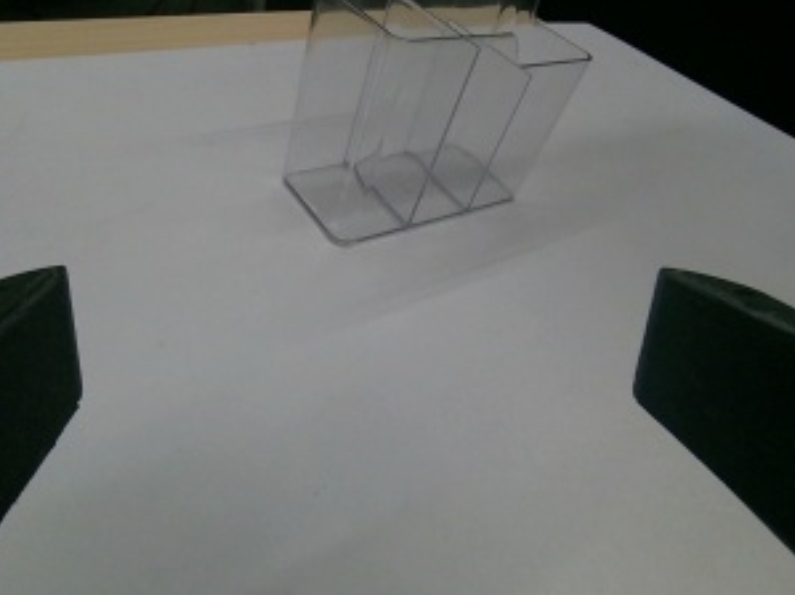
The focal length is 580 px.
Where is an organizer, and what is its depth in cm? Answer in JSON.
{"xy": [437, 81], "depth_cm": 23.1}
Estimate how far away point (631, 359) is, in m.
0.259
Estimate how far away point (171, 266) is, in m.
0.247
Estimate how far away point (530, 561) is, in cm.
18.5
